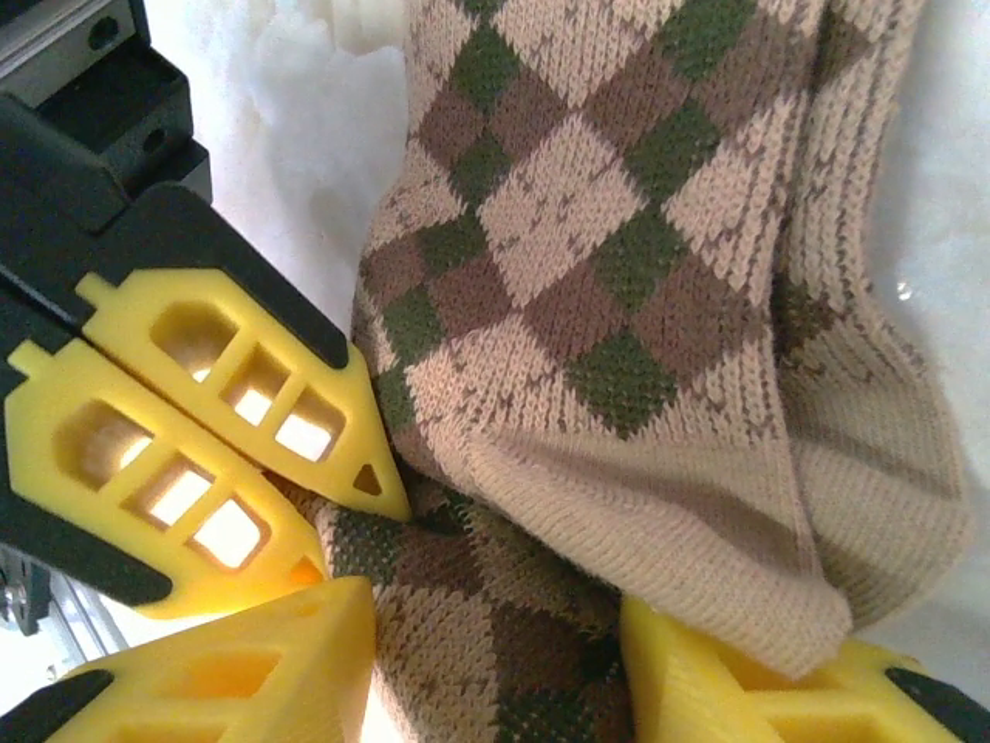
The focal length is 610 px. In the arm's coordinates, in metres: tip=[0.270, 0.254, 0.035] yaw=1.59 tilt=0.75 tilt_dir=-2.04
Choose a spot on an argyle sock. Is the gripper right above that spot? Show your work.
Argyle sock: pixel (874, 449)
Where the gripper would land: (499, 608)
Error right in the picture ≈ 0.045 m
Error up in the picture ≈ 0.027 m
Picture right, in the arm's axes = (cos(yaw), sin(yaw)) = (cos(1.59), sin(1.59)) = (-0.019, 1.000)
Picture up, in the arm's axes = (-sin(yaw), cos(yaw)) = (-1.000, -0.019)
Move = error right * picture right + error up * picture up = 0.045 * (-0.019, 1.000) + 0.027 * (-1.000, -0.019) = (-0.028, 0.044) m
New position = tip + move = (0.270, 0.254) + (-0.028, 0.044) = (0.242, 0.298) m
Length of the move = sqrt((-0.028)^2 + 0.044^2) = 0.052 m
Lined up (within 0.02 m)? 0.052 >= 0.02, so no
